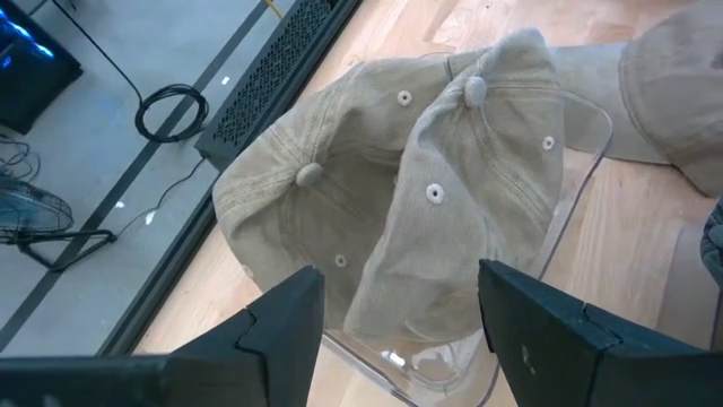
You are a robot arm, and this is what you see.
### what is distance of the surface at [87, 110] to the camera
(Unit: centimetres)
185.2 centimetres.

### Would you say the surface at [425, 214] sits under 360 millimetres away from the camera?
Yes.

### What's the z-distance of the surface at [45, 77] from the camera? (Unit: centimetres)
191.6 centimetres.

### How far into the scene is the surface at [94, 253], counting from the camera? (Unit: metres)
1.464 metres.

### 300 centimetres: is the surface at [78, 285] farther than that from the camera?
No.

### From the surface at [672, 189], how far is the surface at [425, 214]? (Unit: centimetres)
32.3 centimetres.

